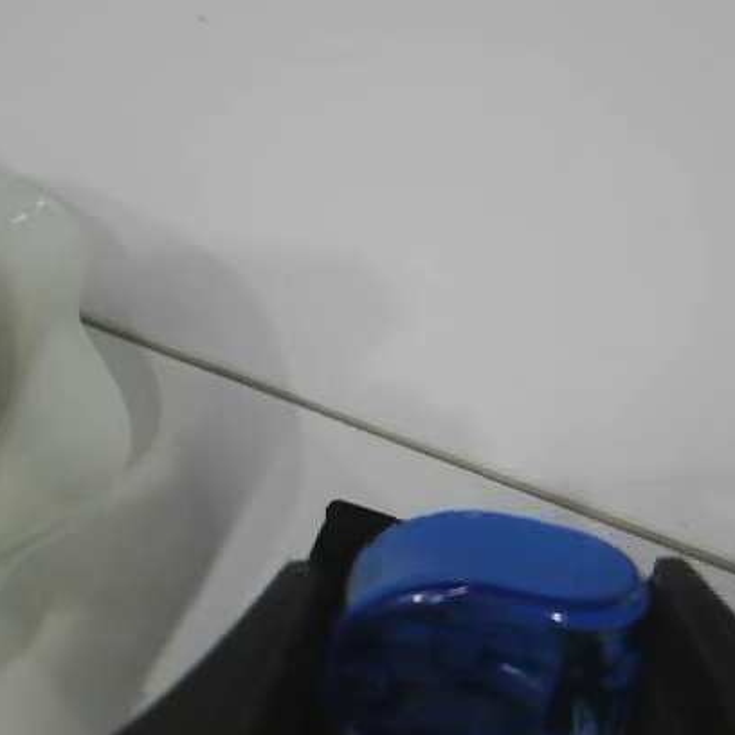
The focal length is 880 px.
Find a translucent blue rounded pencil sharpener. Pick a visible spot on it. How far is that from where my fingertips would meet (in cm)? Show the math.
Where the fingertips would meet: pixel (477, 582), depth: about 12.1 cm
Translucent blue rounded pencil sharpener: pixel (487, 658), depth: about 10.3 cm
Ahead = object depth - fingertip depth = 10.3 - 12.1 = -1.8 cm
Right of the fingertips: about 0.1 cm
Down from the fingertips: about 0.5 cm
Distance = sqrt(ahead^2 + right^2 + down^2) = sqrt((-1.8)^2 + 0.1^2 + 0.5^2) = 1.9 cm
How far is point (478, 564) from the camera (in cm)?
10.6
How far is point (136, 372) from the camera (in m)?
0.295
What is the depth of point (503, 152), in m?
0.371
